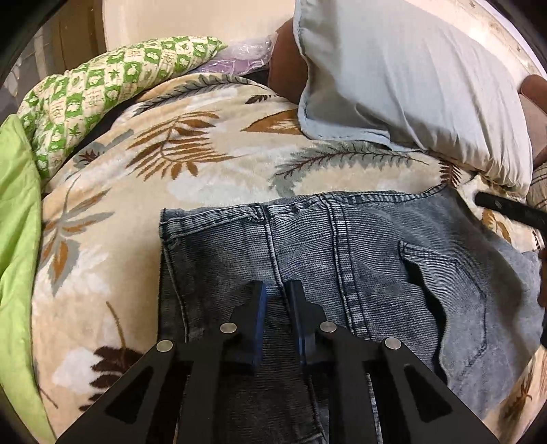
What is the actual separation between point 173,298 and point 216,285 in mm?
36

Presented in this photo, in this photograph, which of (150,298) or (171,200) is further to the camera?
(171,200)

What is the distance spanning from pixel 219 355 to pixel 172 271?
74 millimetres

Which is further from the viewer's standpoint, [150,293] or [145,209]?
[145,209]

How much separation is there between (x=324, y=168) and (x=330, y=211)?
107 millimetres

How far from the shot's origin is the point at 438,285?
0.397ft

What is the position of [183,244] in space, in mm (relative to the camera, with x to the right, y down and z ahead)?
(-56, 7, 119)

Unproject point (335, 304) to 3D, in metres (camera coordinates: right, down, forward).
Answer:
(0.032, 0.039, 0.107)

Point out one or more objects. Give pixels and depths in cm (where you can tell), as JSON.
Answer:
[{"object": "bright green cover", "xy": [17, 239]}, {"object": "pale blue pillow", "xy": [410, 75], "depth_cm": 19.1}, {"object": "green patterned quilt", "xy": [102, 89]}]

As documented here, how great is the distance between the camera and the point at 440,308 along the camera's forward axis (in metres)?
0.104

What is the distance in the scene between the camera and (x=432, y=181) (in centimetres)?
23.5

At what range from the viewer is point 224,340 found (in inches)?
2.64

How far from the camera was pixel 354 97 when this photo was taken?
8.31 inches

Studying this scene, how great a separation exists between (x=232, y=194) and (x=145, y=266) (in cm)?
9.9

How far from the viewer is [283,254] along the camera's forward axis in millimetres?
120

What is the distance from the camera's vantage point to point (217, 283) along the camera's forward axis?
0.115 m

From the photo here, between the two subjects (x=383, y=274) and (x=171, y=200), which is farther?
(x=171, y=200)

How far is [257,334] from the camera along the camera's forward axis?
7.3 cm
